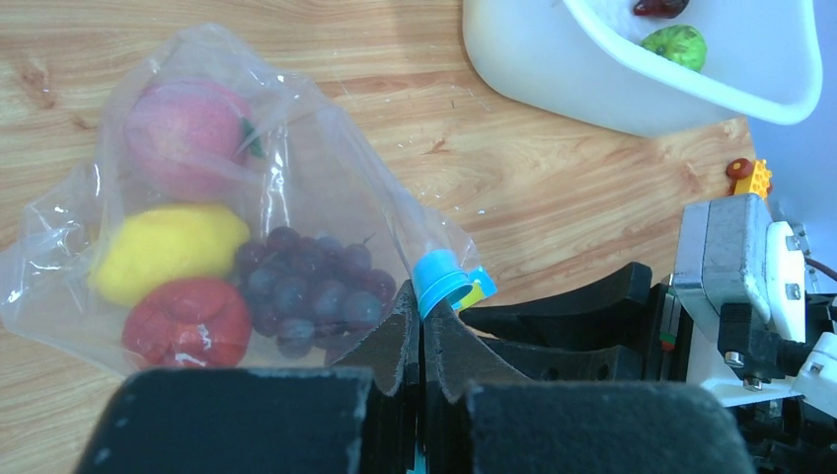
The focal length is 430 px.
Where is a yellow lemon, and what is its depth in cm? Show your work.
Pixel: (176, 242)
Opposite edges: (91, 273), (244, 224)
Size in pixels = √((244 - 91)² + (273 - 224)²) = 161 px
Real size ≈ 8.9 cm
Depth = focal length × real size / size in pixels = 430 × 8.9 / 161 = 23.8 cm
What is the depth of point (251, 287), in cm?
24.3
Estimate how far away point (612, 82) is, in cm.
33.3
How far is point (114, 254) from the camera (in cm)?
23.9
